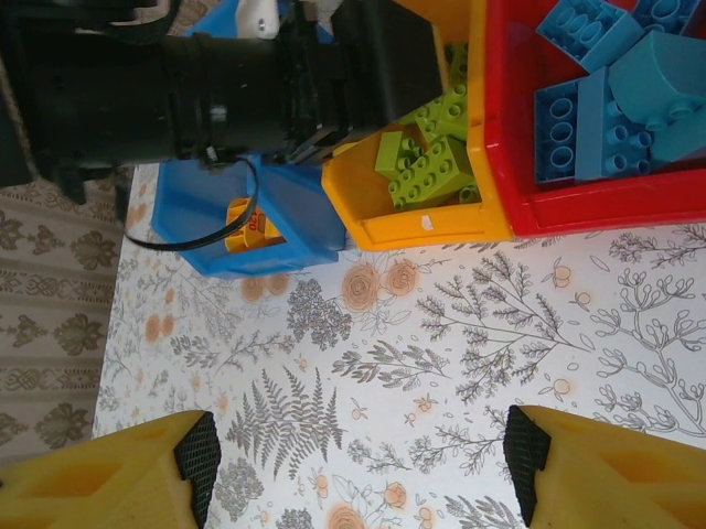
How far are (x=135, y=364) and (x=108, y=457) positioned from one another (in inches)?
23.68

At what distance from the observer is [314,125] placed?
0.191 meters

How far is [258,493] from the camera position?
1.313 feet

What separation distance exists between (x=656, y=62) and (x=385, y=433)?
0.284m

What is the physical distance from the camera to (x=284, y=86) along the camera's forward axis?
202mm

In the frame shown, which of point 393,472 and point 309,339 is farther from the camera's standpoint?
point 309,339

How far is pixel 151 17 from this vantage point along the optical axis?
17.6 cm

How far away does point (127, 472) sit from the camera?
65 mm

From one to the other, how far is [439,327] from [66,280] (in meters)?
0.650

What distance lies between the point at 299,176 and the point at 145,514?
0.945ft

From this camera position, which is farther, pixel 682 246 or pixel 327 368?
pixel 327 368

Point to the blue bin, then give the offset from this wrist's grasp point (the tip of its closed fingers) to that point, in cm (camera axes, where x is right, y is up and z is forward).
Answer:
(199, 189), offset (-15.4, 10.9, 32.5)

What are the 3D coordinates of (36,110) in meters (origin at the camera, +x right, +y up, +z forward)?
(-0.120, 0.058, 0.160)

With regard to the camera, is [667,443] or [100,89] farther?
[100,89]

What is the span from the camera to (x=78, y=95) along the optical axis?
165mm

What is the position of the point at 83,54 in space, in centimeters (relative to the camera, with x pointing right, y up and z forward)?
(-10.6, 8.2, 16.6)

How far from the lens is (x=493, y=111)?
0.769 feet

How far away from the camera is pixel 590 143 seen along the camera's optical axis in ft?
0.774
